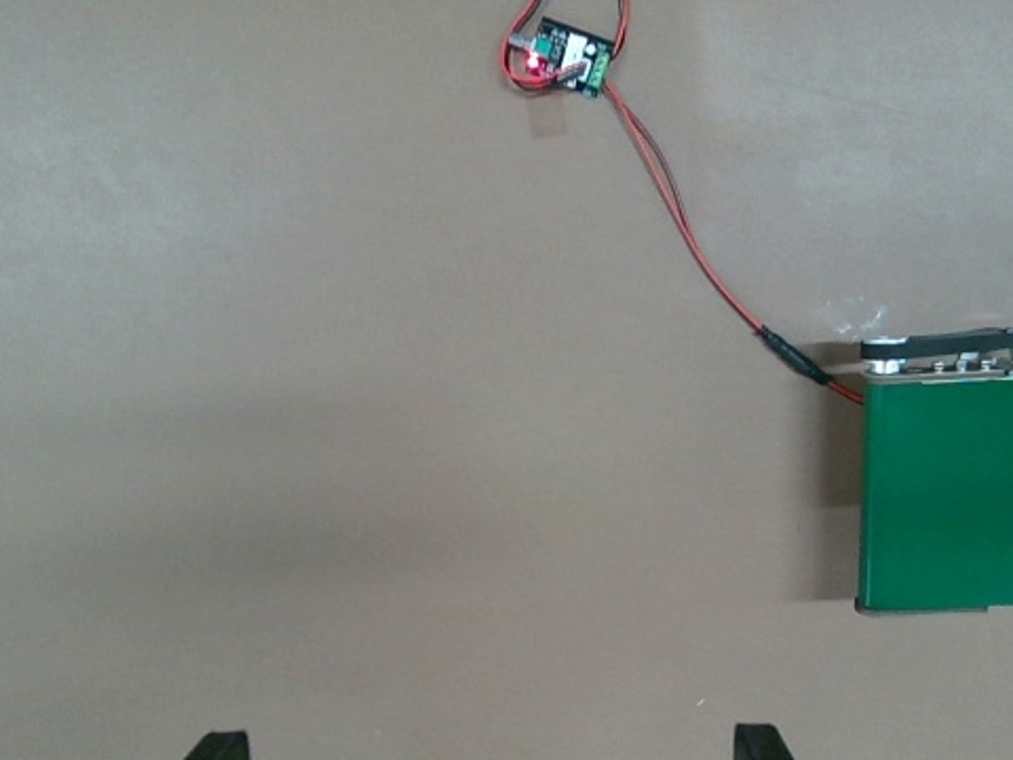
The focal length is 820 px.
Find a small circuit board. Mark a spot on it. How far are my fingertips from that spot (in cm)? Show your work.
Where the fingertips would meet: pixel (497, 747), depth ≈ 16.4 cm
Small circuit board: pixel (564, 49), depth ≈ 51.3 cm
Forward = object depth - fingertip depth = 51.3 - 16.4 = 34.9 cm
Right of the fingertips ≈ 2.0 cm
Down from the fingertips ≈ -30.7 cm
Distance = √(forward² + right² + down²) = √(34.9² + 2.0² + (-30.7)²) = 46.5 cm
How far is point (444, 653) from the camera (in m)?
0.614
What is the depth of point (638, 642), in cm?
61.0
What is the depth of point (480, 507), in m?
0.589
